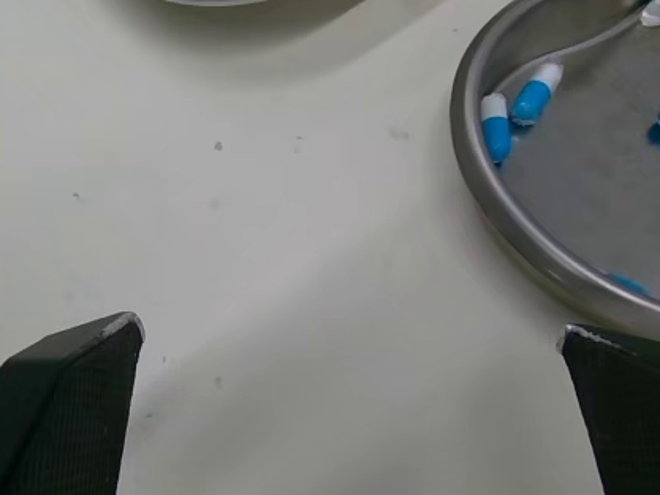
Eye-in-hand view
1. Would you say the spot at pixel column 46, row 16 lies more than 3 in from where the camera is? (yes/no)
Yes.
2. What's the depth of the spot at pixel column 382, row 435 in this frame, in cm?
Roughly 13.6 cm.
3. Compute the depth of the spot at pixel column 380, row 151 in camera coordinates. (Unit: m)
Roughly 0.172 m.
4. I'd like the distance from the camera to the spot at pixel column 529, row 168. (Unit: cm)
Roughly 16.3 cm.
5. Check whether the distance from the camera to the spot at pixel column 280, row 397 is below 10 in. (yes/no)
Yes.
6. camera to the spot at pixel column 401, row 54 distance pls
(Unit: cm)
Roughly 18.6 cm.
